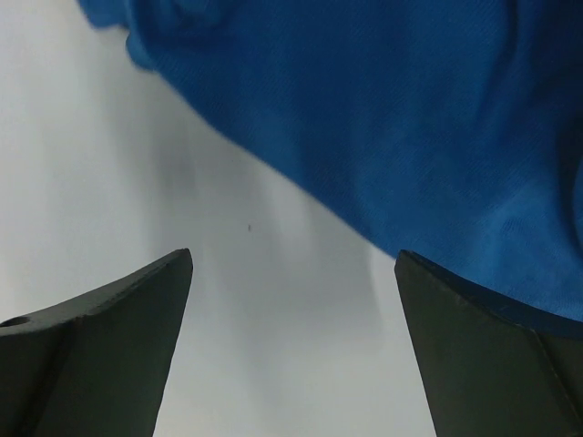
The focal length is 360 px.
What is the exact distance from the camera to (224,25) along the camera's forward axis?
13.8 cm

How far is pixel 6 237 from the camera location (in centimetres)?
17.9

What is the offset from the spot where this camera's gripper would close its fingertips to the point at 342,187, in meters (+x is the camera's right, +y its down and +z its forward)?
(0.023, -0.032, 0.014)

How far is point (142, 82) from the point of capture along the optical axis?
0.173 m

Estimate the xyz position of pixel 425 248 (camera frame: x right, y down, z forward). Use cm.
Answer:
(6.3, 1.4, 17.2)

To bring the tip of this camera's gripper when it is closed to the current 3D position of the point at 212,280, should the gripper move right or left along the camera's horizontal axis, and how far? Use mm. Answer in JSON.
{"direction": "left", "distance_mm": 41}

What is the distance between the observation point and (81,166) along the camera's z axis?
17.6cm

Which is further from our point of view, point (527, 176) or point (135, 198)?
point (135, 198)

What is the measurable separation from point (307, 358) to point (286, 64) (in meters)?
0.143

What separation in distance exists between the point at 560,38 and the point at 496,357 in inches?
4.14

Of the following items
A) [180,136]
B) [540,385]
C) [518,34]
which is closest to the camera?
[540,385]

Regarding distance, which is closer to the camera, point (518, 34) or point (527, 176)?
point (518, 34)

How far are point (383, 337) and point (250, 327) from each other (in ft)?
0.231

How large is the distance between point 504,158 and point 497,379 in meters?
0.095

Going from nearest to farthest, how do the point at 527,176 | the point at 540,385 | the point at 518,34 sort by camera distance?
the point at 540,385
the point at 518,34
the point at 527,176

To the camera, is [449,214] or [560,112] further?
[449,214]

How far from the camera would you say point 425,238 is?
0.169 m

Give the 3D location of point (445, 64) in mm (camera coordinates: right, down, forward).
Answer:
(56, -58, 132)

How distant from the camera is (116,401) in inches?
3.53

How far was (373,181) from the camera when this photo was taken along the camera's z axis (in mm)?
159

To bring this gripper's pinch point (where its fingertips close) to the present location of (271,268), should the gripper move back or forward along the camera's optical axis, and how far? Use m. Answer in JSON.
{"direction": "forward", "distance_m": 0.034}

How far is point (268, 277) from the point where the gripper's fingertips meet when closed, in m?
0.038

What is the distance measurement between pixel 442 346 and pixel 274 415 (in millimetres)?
123

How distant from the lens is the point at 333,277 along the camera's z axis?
184mm

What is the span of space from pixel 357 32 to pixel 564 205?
0.113 m

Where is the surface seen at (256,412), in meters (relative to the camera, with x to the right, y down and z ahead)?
(-0.021, 0.104, 0.191)

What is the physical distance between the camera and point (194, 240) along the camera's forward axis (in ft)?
0.594
